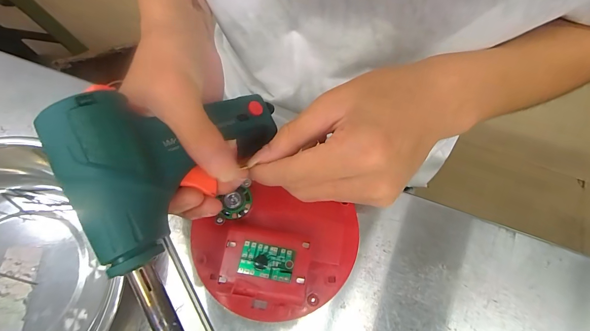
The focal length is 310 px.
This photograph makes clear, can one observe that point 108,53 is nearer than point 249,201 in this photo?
No

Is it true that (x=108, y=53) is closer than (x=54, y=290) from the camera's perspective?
No

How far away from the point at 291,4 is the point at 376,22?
75 millimetres

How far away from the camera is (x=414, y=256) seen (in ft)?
2.023

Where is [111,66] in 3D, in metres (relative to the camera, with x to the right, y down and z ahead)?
(-0.481, -0.261, 0.804)

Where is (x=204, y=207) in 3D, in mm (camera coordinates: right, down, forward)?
(-55, 26, 187)

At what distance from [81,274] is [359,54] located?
29.1cm

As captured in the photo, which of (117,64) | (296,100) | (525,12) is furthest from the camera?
(117,64)

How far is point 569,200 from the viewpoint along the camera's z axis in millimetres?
961

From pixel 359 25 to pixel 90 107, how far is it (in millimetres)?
219

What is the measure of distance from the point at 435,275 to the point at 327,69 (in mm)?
461

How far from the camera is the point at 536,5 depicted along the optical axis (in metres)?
0.186

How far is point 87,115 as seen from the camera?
5.79 inches

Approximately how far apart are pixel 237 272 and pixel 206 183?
2.52 inches

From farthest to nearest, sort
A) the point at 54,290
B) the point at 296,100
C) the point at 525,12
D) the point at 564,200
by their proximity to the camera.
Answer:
1. the point at 564,200
2. the point at 296,100
3. the point at 54,290
4. the point at 525,12

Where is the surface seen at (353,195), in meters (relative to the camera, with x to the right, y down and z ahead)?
(0.034, 0.017, 0.176)

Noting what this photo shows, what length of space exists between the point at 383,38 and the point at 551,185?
1.105 meters

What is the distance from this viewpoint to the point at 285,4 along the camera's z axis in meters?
0.269

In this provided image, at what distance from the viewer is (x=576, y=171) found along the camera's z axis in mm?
975

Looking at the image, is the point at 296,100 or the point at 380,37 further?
the point at 296,100

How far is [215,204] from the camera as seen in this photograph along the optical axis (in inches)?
7.43

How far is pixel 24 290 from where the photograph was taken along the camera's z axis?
21.9cm

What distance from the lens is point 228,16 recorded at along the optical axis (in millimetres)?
267
